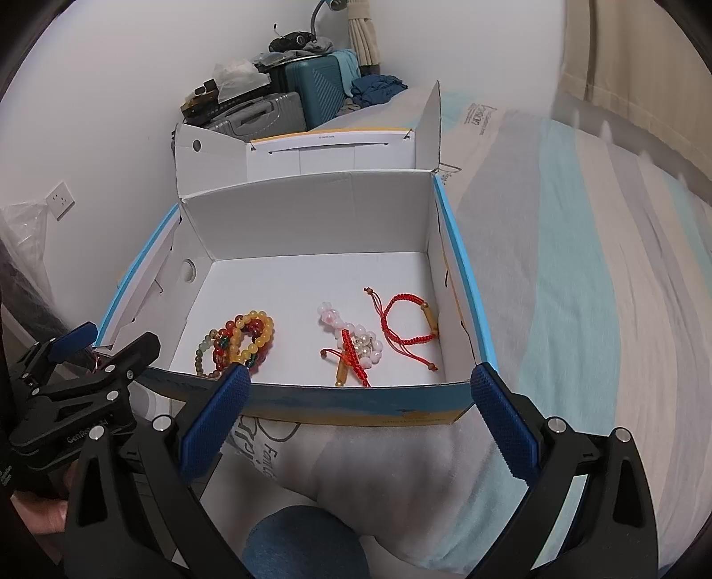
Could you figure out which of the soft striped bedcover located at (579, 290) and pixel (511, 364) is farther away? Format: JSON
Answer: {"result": "soft striped bedcover located at (579, 290)"}
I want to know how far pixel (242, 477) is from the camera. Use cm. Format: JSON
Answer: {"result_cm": 66.1}
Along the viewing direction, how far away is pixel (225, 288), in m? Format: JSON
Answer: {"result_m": 0.350}
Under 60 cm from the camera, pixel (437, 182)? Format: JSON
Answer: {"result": true}
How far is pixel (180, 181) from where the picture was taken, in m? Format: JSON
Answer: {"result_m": 0.299}
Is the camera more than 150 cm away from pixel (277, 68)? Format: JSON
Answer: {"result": false}
